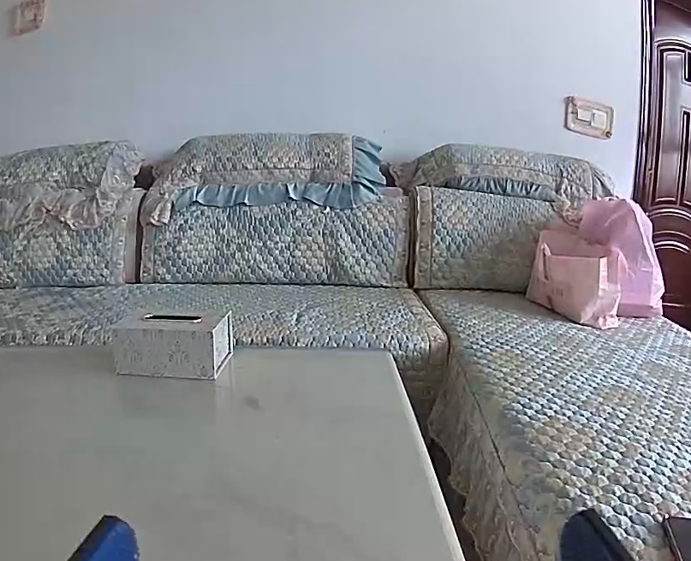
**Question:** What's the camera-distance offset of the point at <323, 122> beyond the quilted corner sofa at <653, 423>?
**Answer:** About 1.19 m

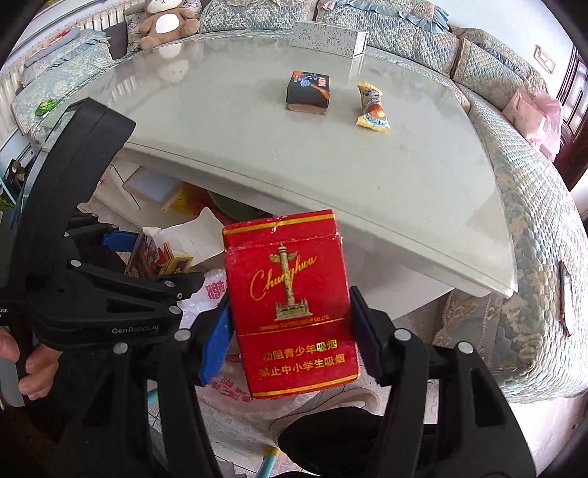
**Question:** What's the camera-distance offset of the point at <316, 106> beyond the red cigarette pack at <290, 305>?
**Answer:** About 0.14 m

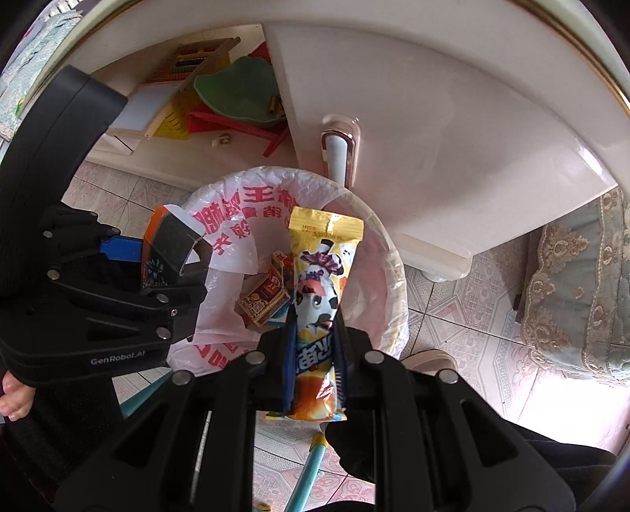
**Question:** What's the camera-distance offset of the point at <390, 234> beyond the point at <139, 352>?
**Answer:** About 0.27 m

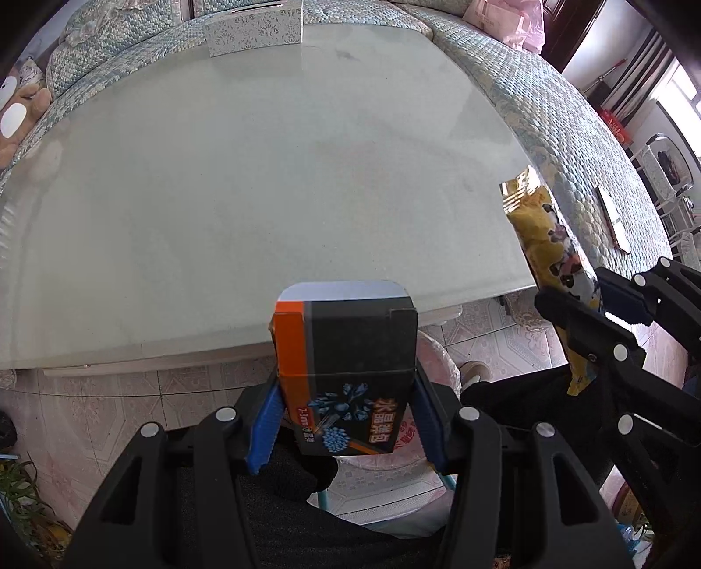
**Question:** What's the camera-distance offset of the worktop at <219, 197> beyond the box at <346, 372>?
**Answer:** About 0.14 m

